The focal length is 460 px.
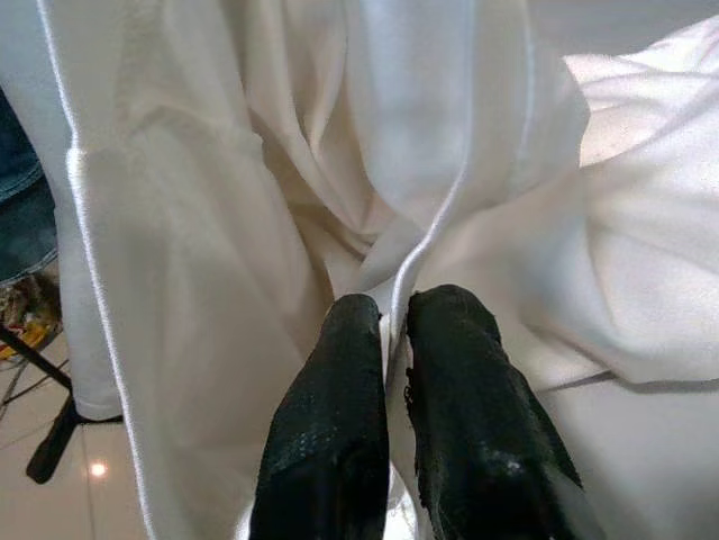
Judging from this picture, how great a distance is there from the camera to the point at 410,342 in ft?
0.27

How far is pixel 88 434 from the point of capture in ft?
3.35

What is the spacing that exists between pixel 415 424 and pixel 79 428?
1.22m

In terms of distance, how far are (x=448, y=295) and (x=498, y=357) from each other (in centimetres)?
2.0

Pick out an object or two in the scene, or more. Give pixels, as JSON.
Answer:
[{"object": "shirt", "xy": [394, 286]}]

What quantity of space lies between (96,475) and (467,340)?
44.92 inches

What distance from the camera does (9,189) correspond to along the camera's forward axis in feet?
2.21

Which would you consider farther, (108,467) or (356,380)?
(108,467)

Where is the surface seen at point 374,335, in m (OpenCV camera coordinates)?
(0.003, 0.012, 0.077)

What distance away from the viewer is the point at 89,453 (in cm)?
99.0

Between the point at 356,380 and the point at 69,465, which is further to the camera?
the point at 69,465

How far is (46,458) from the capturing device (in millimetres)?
985

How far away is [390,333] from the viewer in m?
0.09

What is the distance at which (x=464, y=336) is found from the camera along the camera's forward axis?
2.89 inches

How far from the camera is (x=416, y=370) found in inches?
2.99

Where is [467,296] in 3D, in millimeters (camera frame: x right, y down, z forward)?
(21, 6, 89)
